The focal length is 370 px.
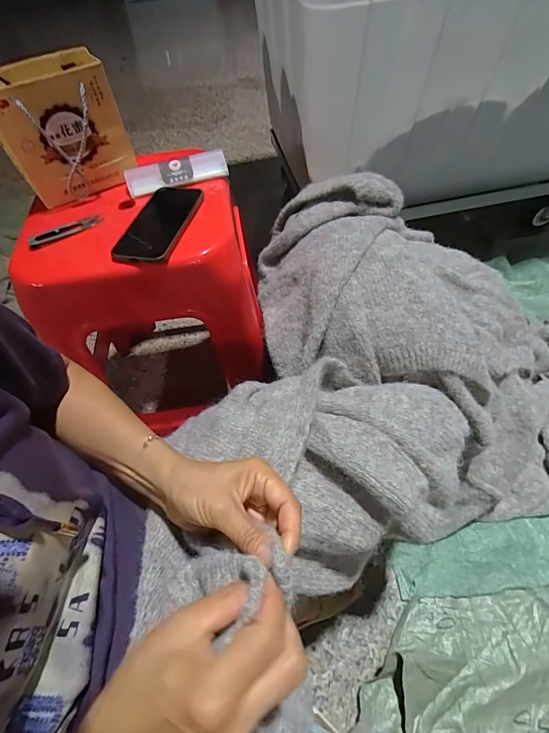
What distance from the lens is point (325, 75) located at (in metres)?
0.729

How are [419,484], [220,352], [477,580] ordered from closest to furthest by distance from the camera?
[419,484] < [220,352] < [477,580]

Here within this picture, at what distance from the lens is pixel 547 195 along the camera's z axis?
1.008 m

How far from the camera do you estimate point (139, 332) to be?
981mm

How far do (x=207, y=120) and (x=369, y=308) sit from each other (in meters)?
1.500

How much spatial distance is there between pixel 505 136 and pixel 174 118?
53.23 inches

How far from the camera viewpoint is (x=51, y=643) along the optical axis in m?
0.256

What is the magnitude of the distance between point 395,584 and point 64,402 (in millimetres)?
638

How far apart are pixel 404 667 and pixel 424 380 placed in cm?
42.3

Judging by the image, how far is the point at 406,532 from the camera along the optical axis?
442 millimetres

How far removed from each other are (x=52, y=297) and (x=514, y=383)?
74.5cm

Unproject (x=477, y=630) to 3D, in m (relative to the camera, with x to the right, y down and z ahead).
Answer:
(0.342, 0.444, 0.624)

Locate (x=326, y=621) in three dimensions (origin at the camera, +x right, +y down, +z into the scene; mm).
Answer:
(90, 443, 646)

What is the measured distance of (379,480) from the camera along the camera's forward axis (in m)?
0.385

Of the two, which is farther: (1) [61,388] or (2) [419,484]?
(2) [419,484]

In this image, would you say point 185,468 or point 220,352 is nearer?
point 185,468

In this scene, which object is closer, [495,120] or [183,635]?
[183,635]

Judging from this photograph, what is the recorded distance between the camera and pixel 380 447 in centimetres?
42.4

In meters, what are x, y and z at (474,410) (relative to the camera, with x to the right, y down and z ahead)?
(0.282, 0.063, 0.523)

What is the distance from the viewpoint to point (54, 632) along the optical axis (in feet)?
0.849

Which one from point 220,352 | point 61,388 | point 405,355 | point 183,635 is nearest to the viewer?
point 183,635

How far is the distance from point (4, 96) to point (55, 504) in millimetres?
484

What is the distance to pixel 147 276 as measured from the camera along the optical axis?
0.477 metres
